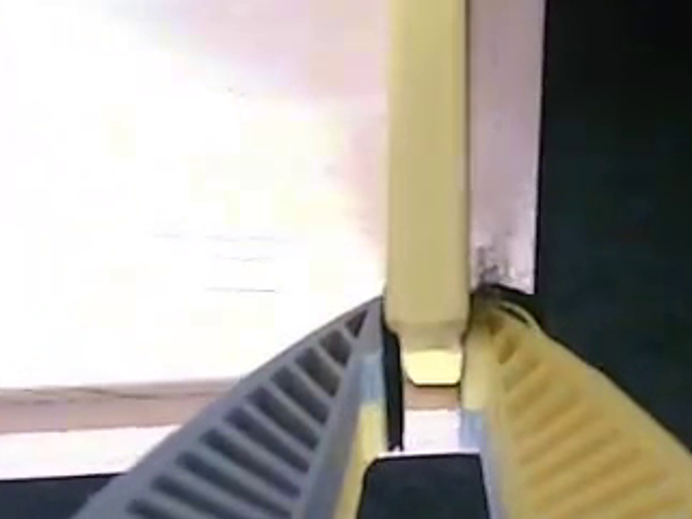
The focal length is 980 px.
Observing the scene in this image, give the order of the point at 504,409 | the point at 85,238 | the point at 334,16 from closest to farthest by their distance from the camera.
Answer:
the point at 504,409
the point at 334,16
the point at 85,238

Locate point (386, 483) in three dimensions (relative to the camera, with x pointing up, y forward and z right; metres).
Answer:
(-0.040, 0.181, 0.007)

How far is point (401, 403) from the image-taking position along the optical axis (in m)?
0.13

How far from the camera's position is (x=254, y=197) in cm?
14.6

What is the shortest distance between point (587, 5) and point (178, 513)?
0.08 meters

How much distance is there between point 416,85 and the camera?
0.11 meters

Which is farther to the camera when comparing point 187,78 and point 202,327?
point 202,327

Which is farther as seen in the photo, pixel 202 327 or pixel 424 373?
pixel 202 327

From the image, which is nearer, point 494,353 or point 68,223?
point 494,353

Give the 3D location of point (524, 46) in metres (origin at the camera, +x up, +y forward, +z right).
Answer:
(0.029, 0.129, 0.024)

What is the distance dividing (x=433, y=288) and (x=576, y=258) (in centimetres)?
4.4

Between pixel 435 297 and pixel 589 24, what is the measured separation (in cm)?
4.5

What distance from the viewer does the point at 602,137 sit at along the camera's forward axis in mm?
140

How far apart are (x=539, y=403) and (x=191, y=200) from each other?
6.3cm

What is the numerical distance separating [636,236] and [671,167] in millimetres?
13

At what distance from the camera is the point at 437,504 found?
0.18 meters

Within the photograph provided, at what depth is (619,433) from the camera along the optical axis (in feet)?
0.33

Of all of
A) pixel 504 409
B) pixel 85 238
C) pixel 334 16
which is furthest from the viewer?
pixel 85 238

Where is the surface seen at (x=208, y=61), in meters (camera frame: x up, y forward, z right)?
(0.027, 0.135, -0.019)

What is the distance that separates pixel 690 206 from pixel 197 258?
2.97 inches

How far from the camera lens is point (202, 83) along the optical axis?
0.449ft

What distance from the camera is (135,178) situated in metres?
0.14

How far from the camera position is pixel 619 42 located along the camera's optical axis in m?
0.13
